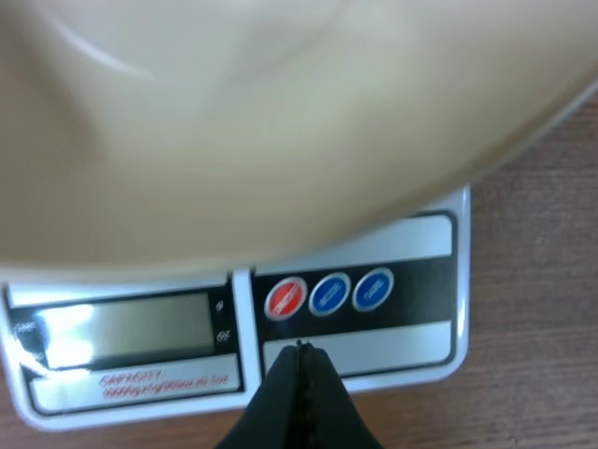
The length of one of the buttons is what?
1.6 centimeters
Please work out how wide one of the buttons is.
1.1 centimeters
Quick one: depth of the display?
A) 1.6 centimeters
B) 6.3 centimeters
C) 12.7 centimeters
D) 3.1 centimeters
C
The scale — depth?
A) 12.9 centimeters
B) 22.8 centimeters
A
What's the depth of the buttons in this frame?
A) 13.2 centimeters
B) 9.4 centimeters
A
